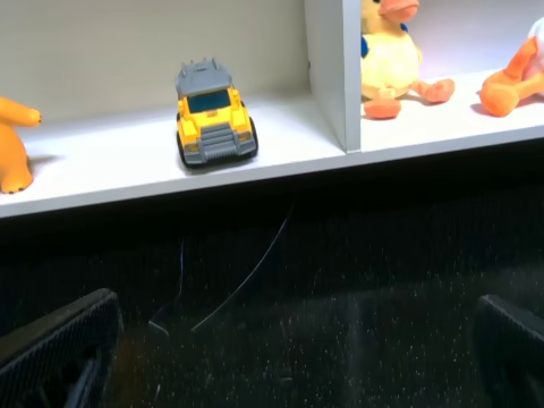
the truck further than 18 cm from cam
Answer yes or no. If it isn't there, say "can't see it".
yes
